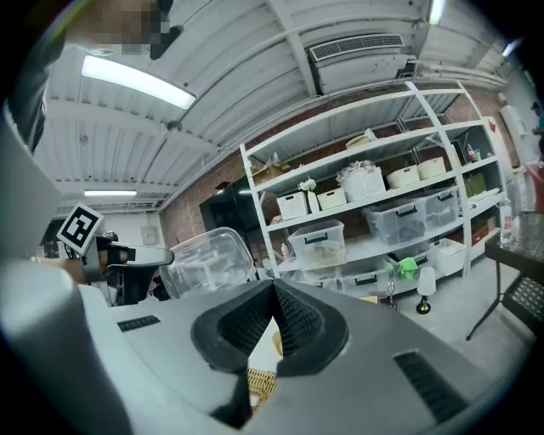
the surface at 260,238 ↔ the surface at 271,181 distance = 3.6 feet
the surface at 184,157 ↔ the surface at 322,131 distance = 9.0 feet
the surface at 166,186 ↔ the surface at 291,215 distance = 12.4 feet
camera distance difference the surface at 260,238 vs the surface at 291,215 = 2.9 feet
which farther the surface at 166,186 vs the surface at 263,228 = the surface at 166,186
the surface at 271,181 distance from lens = 3.9 feet
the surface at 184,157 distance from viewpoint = 7.6 feet
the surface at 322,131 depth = 3.9 feet
